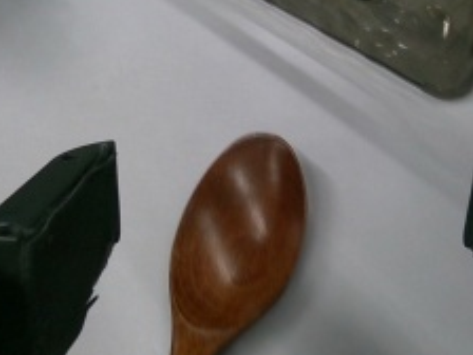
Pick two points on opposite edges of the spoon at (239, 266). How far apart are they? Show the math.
True size ≈ 3.8 cm
Edge pixels: (173, 245), (285, 282)
Apparent size = √((285 - 173)² + (282 - 245)²) = 118 px
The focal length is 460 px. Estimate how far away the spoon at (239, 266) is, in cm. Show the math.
Distance = focal length · true size / apparent size = 460 · 3.8 / 118 = 14.8 cm
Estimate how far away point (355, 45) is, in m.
0.192
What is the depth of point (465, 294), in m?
0.131
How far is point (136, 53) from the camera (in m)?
0.227
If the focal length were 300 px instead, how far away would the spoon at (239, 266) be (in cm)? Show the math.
Distance = focal length · true size / apparent size = 300 · 3.8 / 118 = 9.7 cm
